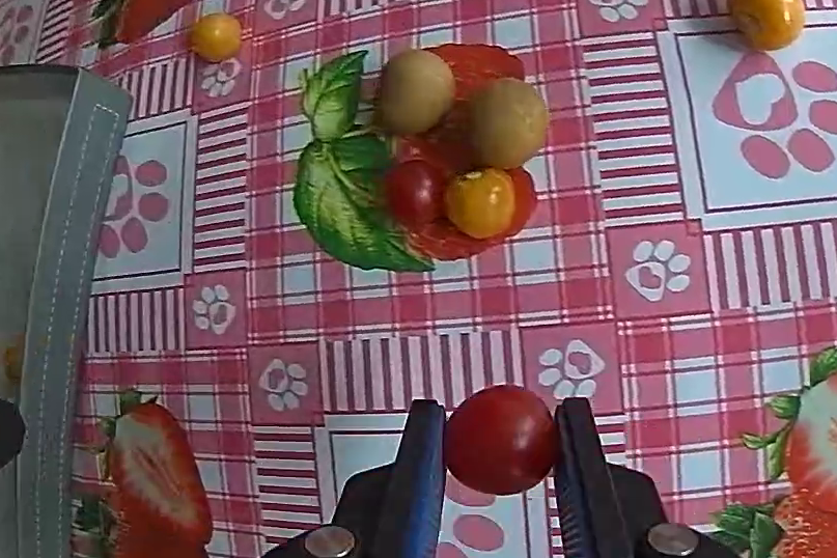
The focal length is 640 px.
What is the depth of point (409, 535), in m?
0.079
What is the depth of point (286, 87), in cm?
23.0
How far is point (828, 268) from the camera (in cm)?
18.2
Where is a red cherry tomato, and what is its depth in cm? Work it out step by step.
Position in the image: (499, 440)
Endpoints: (500, 385), (500, 496)
Span in the image = 496 − 385 = 111 px
True span ≈ 2.1 cm
Distance from the camera = focal length × true span ÷ span in the image = 640 × 2.1 ÷ 111 = 12.1 cm
